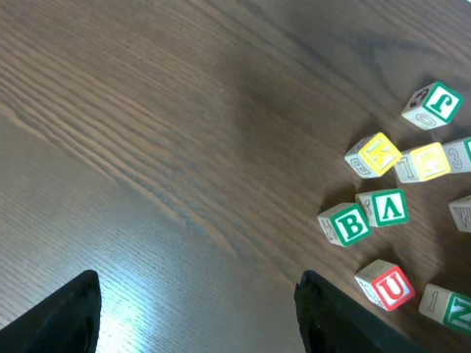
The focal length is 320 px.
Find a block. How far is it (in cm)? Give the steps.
Location: (435, 103)
Opposite edges: (413, 94), (452, 119)
Size in the image = √((452 - 413)² + (119 - 94)²) = 46 px
Physical size ≈ 4.1 cm
Depth = focal length × physical size / size in the image = 320 × 4.1 / 46 = 28.5 cm
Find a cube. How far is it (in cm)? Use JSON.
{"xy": [381, 278], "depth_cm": 27.9}
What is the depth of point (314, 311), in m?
0.082
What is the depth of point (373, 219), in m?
0.286
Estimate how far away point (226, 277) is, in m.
0.309
